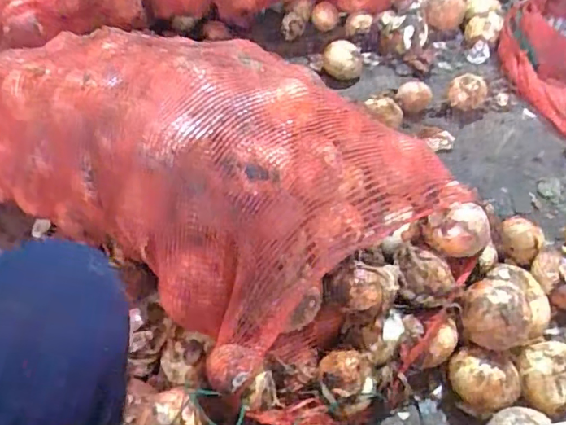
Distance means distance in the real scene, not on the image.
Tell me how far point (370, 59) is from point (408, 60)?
8.8 centimetres

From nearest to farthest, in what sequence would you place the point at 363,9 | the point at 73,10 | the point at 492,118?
the point at 73,10 → the point at 492,118 → the point at 363,9

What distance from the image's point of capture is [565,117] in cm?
102.1

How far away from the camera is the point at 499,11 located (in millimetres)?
1214

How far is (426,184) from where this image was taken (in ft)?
2.168

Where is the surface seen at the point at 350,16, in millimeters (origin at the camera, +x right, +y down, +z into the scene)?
(160, -467, 1193)

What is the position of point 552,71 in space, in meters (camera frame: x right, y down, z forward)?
(0.684, -0.358, 1.262)

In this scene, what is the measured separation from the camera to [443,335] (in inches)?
25.23

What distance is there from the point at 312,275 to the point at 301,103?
0.211 m

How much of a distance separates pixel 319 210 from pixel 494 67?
31.85 inches

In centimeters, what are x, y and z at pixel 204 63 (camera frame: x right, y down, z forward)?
(-9.7, -18.3, 61.8)

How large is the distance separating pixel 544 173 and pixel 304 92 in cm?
57.0

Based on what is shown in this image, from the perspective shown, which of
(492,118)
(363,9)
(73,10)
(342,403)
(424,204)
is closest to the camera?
(342,403)

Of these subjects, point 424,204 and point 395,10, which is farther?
point 395,10

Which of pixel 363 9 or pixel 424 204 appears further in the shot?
pixel 363 9

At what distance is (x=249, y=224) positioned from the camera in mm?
568

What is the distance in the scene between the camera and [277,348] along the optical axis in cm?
60.9

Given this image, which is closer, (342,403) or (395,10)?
(342,403)

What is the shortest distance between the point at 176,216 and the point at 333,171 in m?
0.195

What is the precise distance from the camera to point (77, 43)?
0.768 metres

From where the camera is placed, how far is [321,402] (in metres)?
0.585

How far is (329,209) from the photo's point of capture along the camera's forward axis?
1.972ft

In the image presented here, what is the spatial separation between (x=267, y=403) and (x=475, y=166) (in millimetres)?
629
